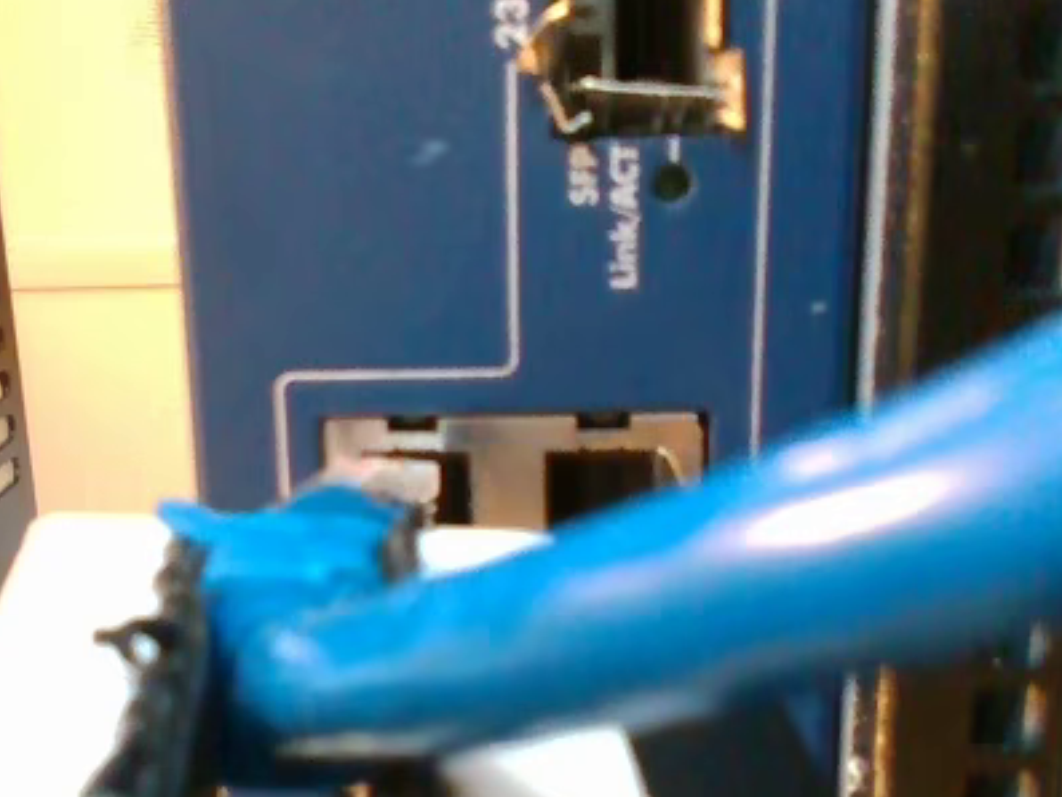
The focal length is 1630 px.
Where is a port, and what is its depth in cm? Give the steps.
Pixel: (629, 57)
Edges: (533, 34), (726, 34)
Size in pixels = 726 - 533 = 193 px
Real size ≈ 1.2 cm
Distance = focal length · real size / size in pixels = 1630 · 1.2 / 193 = 10.1 cm
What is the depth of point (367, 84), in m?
0.107
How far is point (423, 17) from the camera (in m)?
0.106
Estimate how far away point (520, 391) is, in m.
0.113
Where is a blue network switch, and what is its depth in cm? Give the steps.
Pixel: (405, 252)
Edges: (183, 225), (860, 225)
Size in pixels = 860 - 183 = 677 px
Real size ≈ 4.5 cm
Distance = focal length · real size / size in pixels = 1630 · 4.5 / 677 = 10.8 cm
